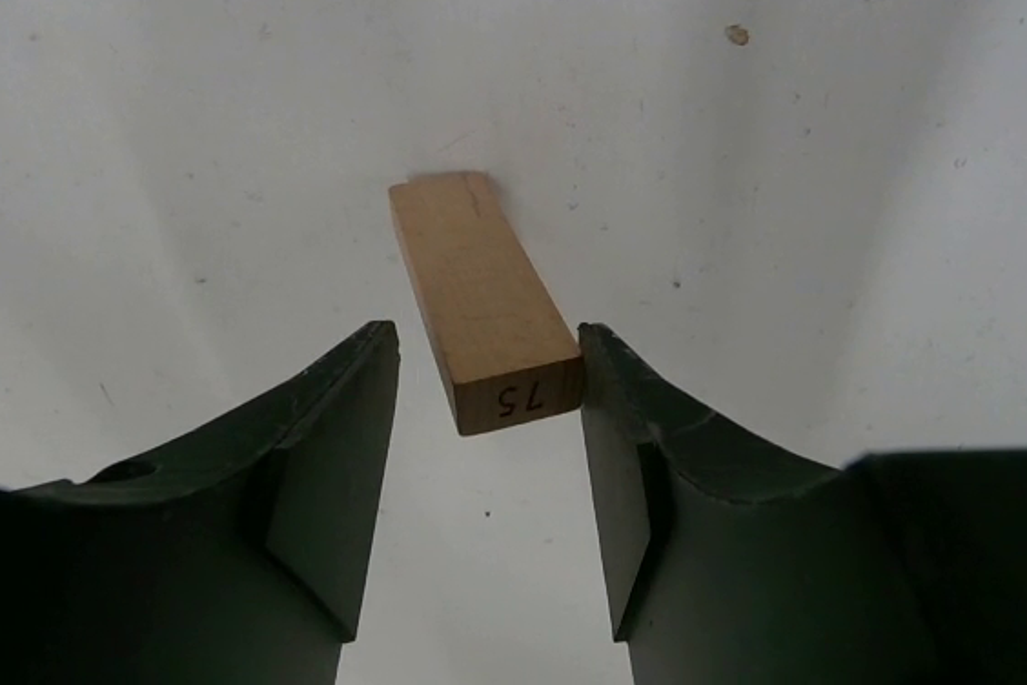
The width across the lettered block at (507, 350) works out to 2.6 cm.
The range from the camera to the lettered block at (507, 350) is 13.5 cm.
